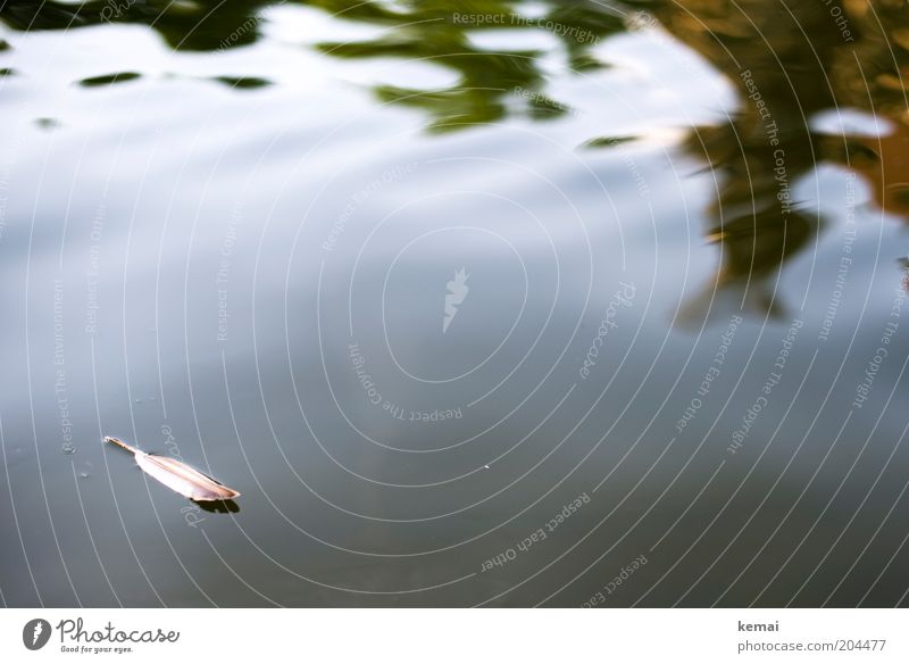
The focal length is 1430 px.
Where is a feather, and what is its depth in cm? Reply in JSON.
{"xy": [178, 475], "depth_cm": 115.5}
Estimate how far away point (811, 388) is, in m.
1.212
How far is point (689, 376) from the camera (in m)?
1.222
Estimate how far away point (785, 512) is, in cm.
114.5
